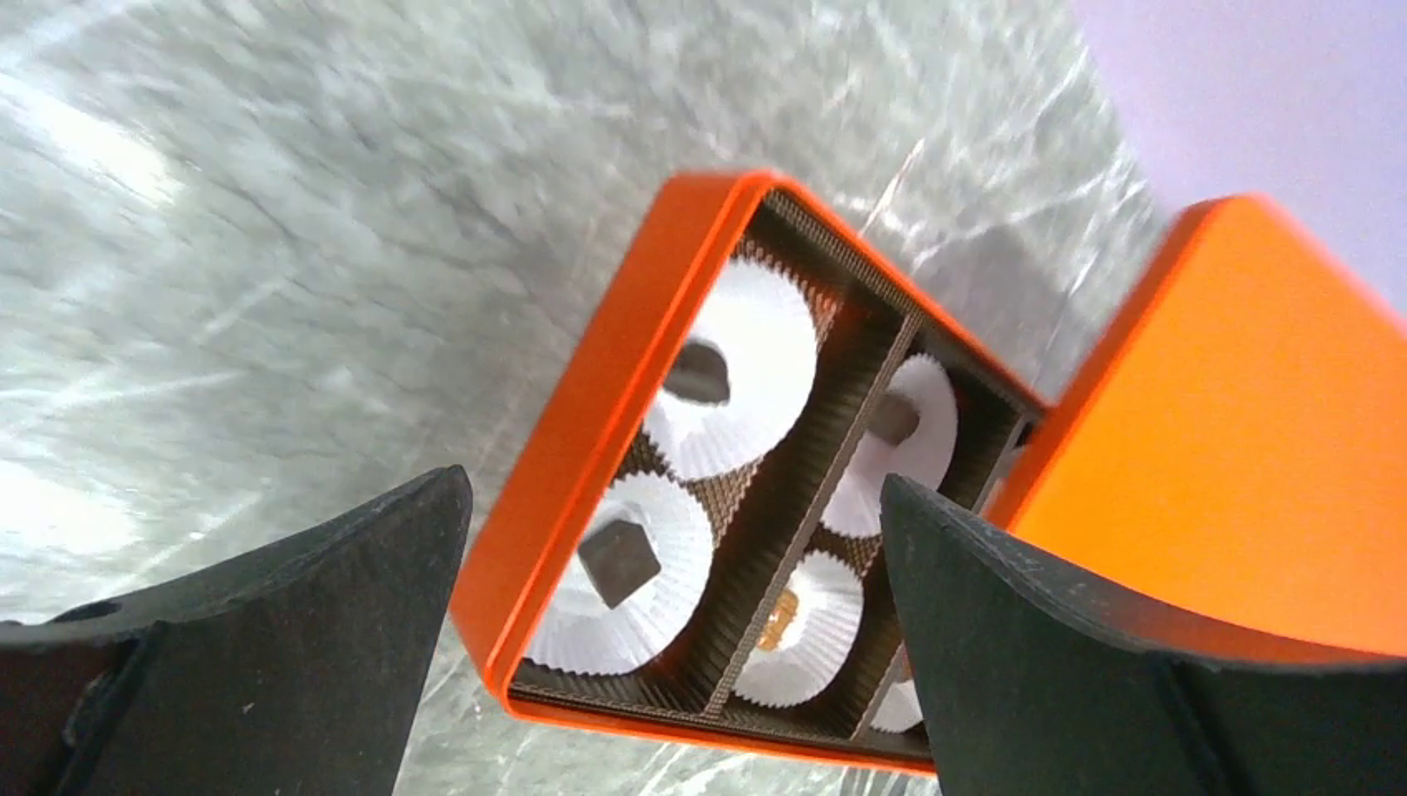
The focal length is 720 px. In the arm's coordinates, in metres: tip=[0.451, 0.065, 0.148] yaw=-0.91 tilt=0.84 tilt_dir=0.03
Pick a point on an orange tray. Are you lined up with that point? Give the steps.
Orange tray: pixel (720, 216)
Spot straight below the gripper: (481, 375)
Gap right in the picture ≈ 0.062 m
Gap up in the picture ≈ 0.056 m
Picture right, in the arm's axes = (cos(yaw), sin(yaw)) = (cos(-0.91), sin(-0.91)) = (0.614, -0.790)
Picture up, in the arm's axes = (-sin(yaw), cos(yaw)) = (0.790, 0.614)
Move = gap right × picture right + gap up × picture up = 0.062 × (0.614, -0.790) + 0.056 × (0.790, 0.614) = (0.082, -0.015) m
Target = tip + move = (0.451, 0.065) + (0.082, -0.015) = (0.533, 0.050) m
Length of the move = √(0.082² + (-0.015)²) = 0.083 m
Lined up (within 0.02 m)? 0.083 ≥ 0.02, so no
